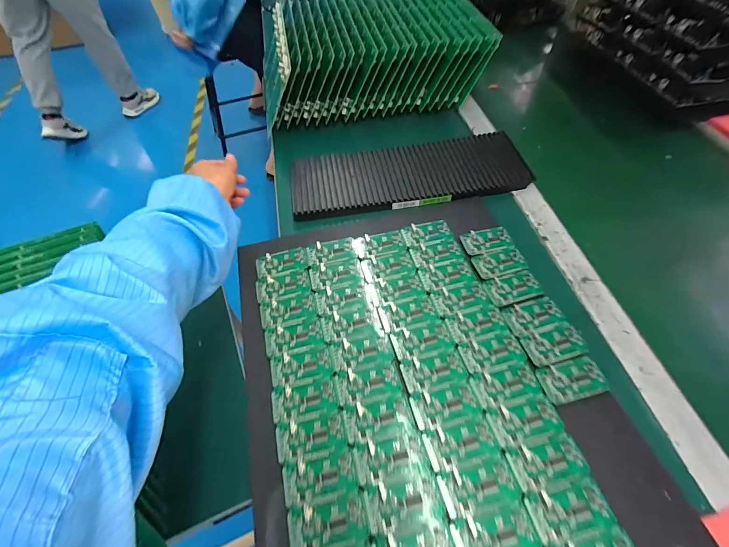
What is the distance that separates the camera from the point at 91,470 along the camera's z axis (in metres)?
0.170

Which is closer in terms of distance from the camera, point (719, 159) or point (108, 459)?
point (108, 459)

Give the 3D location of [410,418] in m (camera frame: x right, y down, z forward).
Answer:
(0.052, 0.161, 0.402)

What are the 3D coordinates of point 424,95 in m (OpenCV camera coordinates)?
(0.121, -0.361, 0.733)

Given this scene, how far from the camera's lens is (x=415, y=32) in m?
0.689

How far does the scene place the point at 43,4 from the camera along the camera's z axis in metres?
1.653

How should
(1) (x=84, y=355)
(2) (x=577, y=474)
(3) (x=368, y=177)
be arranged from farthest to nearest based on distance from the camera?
(3) (x=368, y=177), (2) (x=577, y=474), (1) (x=84, y=355)

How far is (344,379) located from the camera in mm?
432

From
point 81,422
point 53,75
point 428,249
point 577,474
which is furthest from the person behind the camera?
point 53,75

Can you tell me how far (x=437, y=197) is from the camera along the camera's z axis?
1.993 feet

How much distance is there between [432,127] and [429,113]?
0.038m

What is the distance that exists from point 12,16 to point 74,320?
2273 millimetres

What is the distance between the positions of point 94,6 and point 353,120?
72.29 inches

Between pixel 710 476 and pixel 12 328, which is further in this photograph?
pixel 710 476

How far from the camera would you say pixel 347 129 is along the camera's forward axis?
2.475 feet

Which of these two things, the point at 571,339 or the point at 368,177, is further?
the point at 368,177

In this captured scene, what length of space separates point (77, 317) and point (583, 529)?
17.18 inches

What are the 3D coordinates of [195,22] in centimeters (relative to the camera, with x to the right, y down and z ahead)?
(-58.0, -86.3, 124.3)

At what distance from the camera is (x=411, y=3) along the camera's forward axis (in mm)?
762

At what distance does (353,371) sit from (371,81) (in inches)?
21.43

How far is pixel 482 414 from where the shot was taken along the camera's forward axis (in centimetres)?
40.1

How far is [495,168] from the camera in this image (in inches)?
25.09

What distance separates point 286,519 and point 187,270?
257mm
